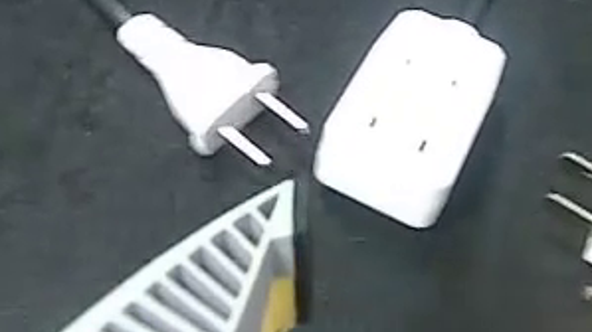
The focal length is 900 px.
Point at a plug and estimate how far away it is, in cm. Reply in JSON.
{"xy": [216, 89], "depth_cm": 20.9}
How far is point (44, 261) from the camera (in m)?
0.19
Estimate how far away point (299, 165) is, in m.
0.21
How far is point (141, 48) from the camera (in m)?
0.22
